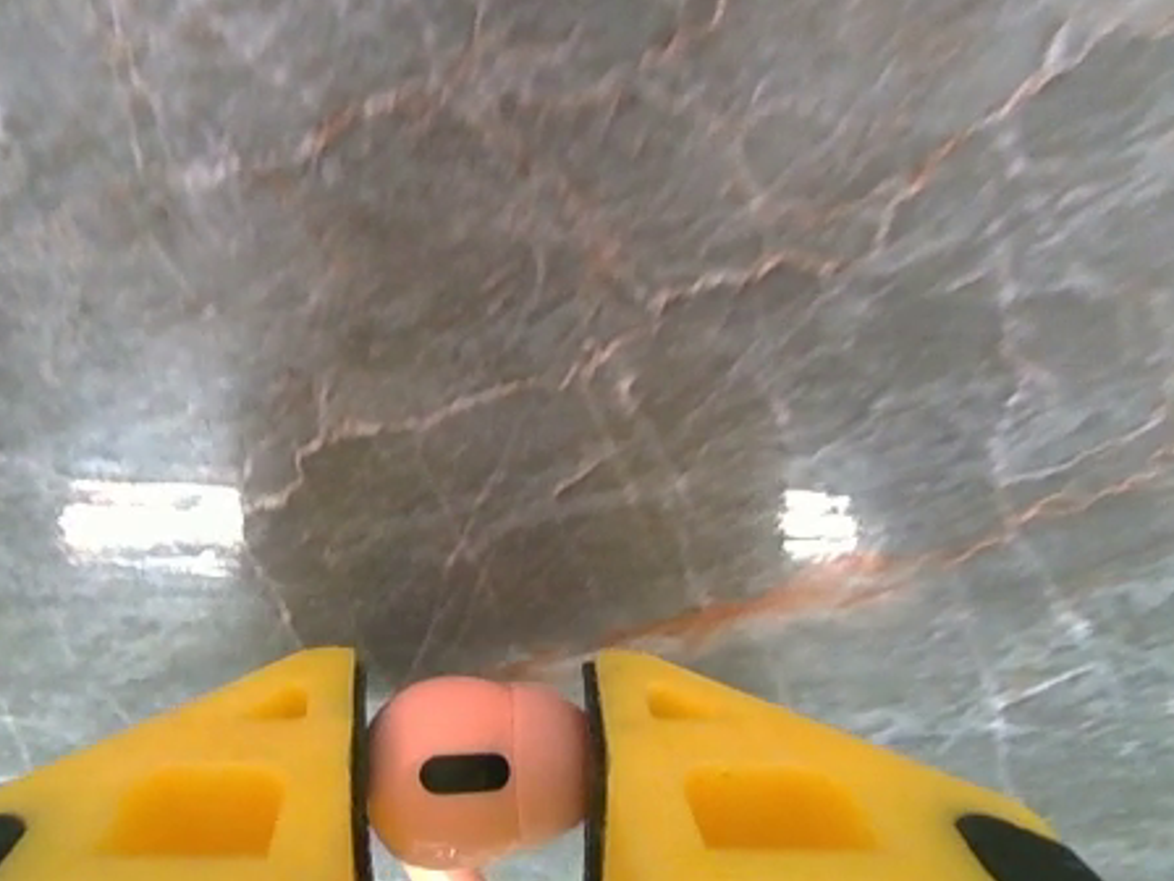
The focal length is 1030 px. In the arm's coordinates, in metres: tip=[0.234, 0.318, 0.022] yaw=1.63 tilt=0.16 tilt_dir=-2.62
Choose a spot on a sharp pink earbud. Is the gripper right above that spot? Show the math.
Sharp pink earbud: at (478, 759)
Going straight down, the gripper lands at: (488, 702)
Error right in the image ≈ -0.001 m
Error up in the image ≈ 0.002 m
Image right, in the arm's axes = (cos(yaw), sin(yaw)) = (cos(1.63), sin(1.63)) = (-0.059, 0.998)
Image up, in the arm's axes = (-sin(yaw), cos(yaw)) = (-0.998, -0.059)
Move = error right × image right + error up × image up = -0.001 × (-0.059, 0.998) + 0.002 × (-0.998, -0.059) = (-0.002, -0.001) m
Target = tip + move = (0.234, 0.318) + (-0.002, -0.001) = (0.232, 0.317) m
Length of the move = √((-0.002)² + (-0.001)²) = 0.002 m
Lined up (within 0.02 m)? 0.002 < 0.02, so yes
